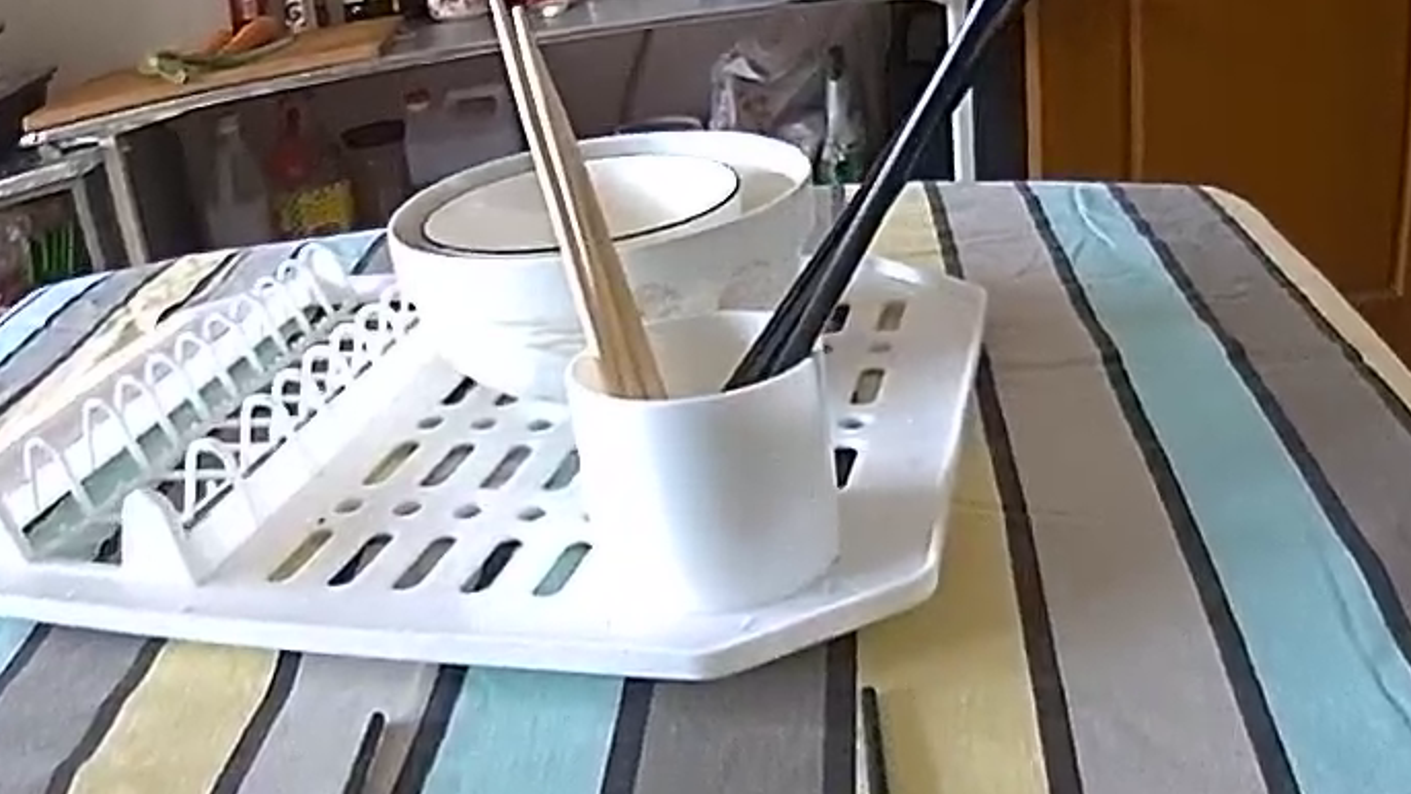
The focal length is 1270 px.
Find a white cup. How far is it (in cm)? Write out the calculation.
Position in the image: (706, 488)
Edge pixels: (585, 485), (832, 443)
Apparent span = √((832 - 585)² + (485 - 443)²) = 251 px
Actual span ≈ 6.4 cm
Depth = focal length × actual span / apparent span = 1270 × 6.4 / 251 = 32.4 cm
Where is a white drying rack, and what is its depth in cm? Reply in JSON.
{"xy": [282, 478], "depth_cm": 42.0}
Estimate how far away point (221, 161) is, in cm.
156.8
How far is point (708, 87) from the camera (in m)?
1.76
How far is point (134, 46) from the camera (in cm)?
160.0
